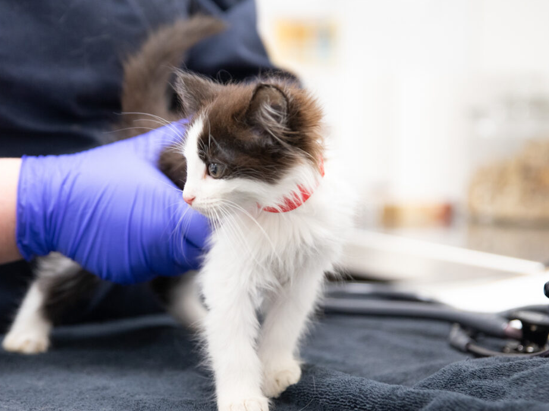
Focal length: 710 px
Compare the depth of the spot at pixel (263, 176) and the glass jar at (528, 167); which is closer to the camera? Format: JSON Answer: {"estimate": "spot at pixel (263, 176)"}
What's the depth to the stethoscope at (479, 321), in centimeters? Format: JSON Answer: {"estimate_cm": 45.4}
What's the depth to the spot at pixel (511, 27), in centimeters? Format: JSON Answer: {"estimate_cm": 99.2}
What is the distance between the camera and the purple nitrile glove at (111, 211), in centimeters? Format: JSON Answer: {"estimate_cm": 46.3}
Relative to the camera, is the spot at pixel (87, 86) farther off than the spot at pixel (286, 128)? Format: JSON Answer: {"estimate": true}
